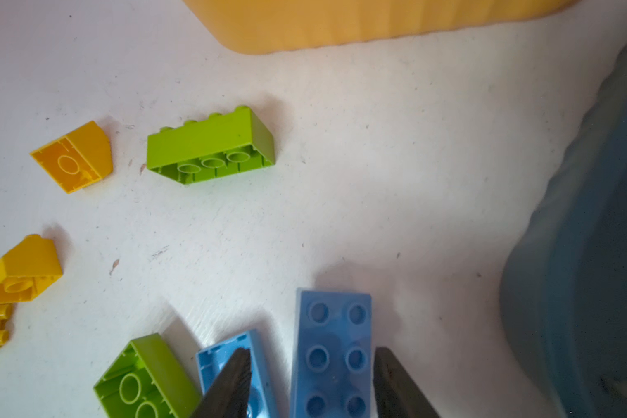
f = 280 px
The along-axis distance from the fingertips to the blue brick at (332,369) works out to 1.0 cm.
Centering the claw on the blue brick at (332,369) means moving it 1.1 cm to the right and 1.8 cm down.
